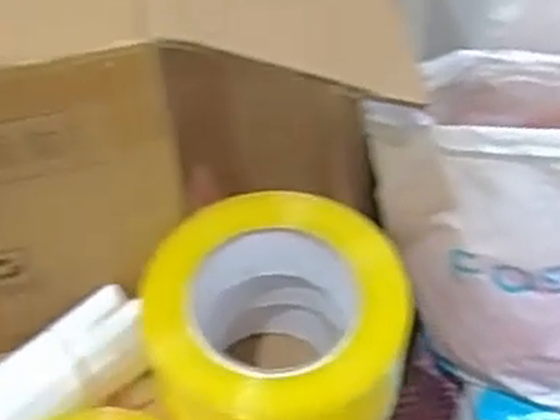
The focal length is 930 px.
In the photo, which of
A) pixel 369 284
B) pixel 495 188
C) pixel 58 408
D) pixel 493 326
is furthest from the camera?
pixel 493 326

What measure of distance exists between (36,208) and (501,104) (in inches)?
14.97

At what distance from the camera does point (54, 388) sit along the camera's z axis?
0.49 meters

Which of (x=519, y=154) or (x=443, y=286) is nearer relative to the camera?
(x=519, y=154)

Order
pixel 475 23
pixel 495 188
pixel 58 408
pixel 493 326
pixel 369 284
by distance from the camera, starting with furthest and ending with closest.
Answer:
pixel 475 23
pixel 493 326
pixel 495 188
pixel 58 408
pixel 369 284

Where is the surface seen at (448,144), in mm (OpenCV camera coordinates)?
(94, -37, 537)

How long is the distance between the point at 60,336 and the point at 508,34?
35.3 cm

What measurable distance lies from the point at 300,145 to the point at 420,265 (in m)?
0.12

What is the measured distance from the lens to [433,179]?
1.877 feet

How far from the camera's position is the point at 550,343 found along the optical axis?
60.7 cm

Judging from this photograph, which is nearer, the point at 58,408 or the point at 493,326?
the point at 58,408

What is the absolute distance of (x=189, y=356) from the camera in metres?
0.44

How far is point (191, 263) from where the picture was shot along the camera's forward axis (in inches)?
17.26

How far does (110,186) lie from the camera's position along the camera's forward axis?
456mm

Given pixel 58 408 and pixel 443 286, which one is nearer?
pixel 58 408

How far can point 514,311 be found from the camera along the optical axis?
1.965 ft

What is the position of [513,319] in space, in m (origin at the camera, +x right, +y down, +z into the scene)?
(0.148, 0.070, 0.603)

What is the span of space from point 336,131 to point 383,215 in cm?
6.7

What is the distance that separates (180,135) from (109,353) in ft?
0.68

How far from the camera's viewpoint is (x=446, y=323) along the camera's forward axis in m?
0.66

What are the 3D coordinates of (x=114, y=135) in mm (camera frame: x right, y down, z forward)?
(-77, -35, 428)

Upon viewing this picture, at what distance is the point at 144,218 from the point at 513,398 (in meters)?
0.33

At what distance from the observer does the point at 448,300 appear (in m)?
0.64
